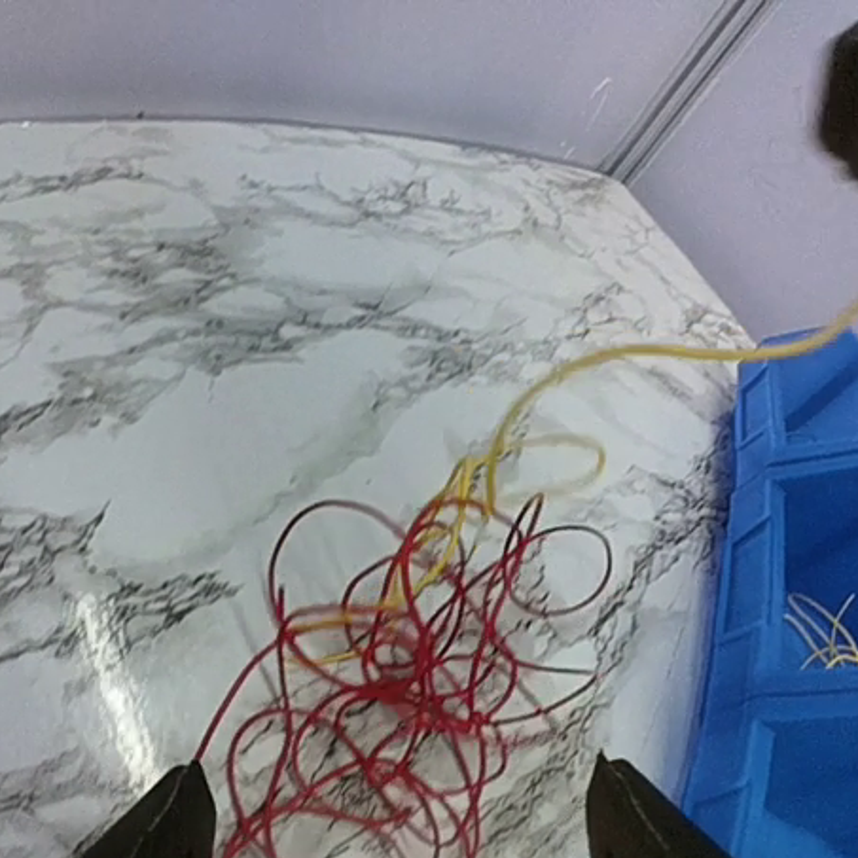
How far back from the lens is the compartmented blue plastic bin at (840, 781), in inches? -> 9
The compartmented blue plastic bin sideways from the fingers: how far, in inches? Count right as positive. -> +8
